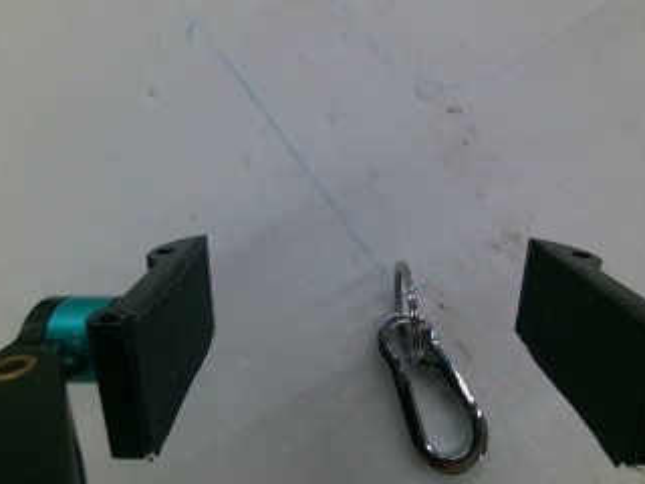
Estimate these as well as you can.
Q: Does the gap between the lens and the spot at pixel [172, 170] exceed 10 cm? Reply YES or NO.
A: YES
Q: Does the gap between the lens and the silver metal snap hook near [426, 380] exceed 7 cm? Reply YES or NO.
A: YES
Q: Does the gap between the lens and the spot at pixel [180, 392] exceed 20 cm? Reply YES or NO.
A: NO
